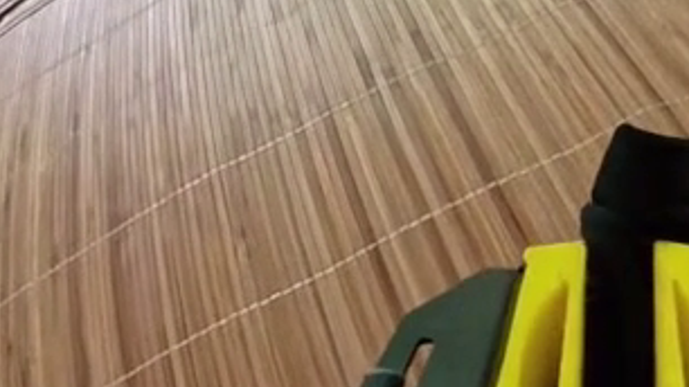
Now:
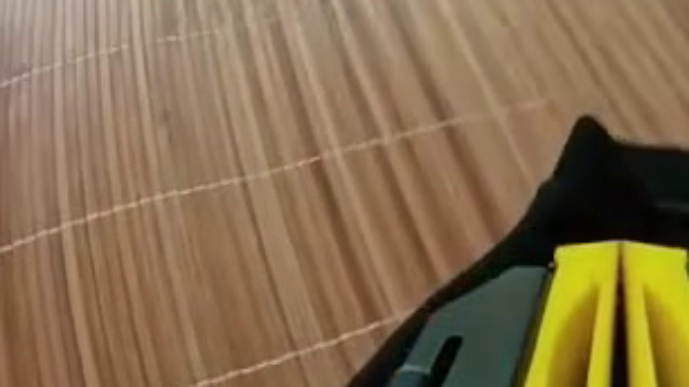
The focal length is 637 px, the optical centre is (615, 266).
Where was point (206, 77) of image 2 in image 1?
[273, 188]
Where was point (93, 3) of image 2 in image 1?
[175, 141]
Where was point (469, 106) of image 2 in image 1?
[518, 155]
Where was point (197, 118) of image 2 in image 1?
[268, 229]
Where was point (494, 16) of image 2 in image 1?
[540, 48]
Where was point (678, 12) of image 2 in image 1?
out of view
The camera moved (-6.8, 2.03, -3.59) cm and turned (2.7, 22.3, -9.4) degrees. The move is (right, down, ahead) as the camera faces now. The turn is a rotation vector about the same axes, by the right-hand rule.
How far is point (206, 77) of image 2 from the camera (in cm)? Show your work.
In image 1: (273, 188)
Lens distortion: too large to triangulate
Depth by eye ≈ 22.5 cm
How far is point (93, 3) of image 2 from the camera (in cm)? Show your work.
In image 1: (175, 141)
Lens distortion: too large to triangulate
Depth by eye ≈ 21.4 cm
